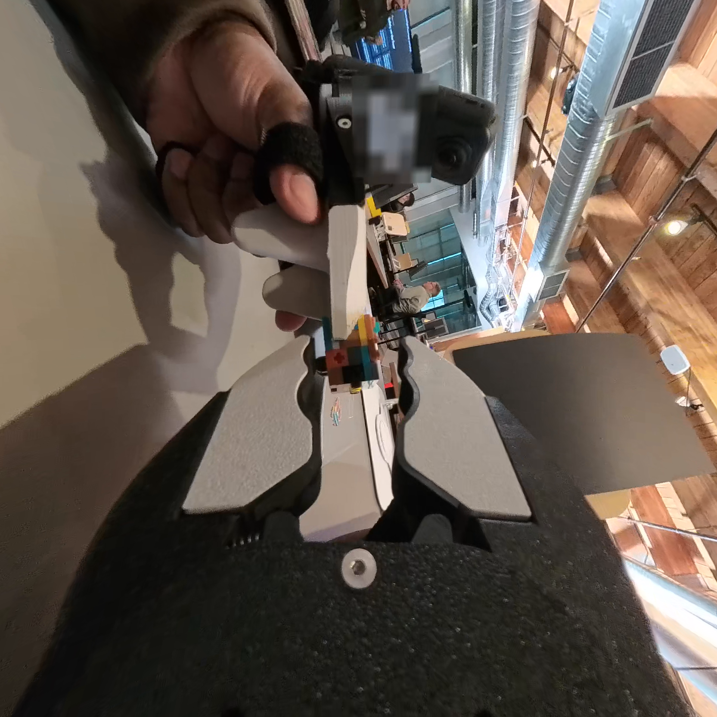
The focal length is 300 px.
Which one is deeper in the image, the point at (643, 264) or the point at (143, 312)?
=> the point at (643, 264)
Do you think the point at (640, 114) or the point at (338, 176) is closer to the camera?
=> the point at (338, 176)
does the point at (514, 634) sit closer to the lens than the point at (632, 551) does
(yes/no)
=> yes
If I'm looking through this camera, how far away is the point at (148, 172)?
=> 18 cm
